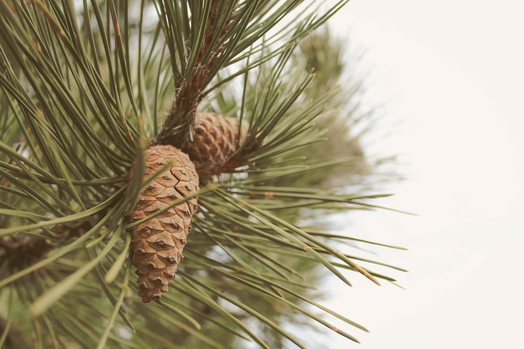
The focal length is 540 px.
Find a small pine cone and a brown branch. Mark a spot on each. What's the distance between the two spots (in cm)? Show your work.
Small pine cone: pixel (166, 225), depth ~ 23.2 cm
Brown branch: pixel (193, 88), depth ~ 25.4 cm
Difference in the image plane ~ 6.4 cm
Depth difference = 25.4 - 23.2 = 2.2 cm
Distance = sqrt(difference in the image plane**2 + depth difference**2) = sqrt(6.4**2 + 2.2**2) = 6.8 cm
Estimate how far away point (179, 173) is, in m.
0.24
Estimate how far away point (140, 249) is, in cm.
22.8
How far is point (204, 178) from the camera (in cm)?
29.8
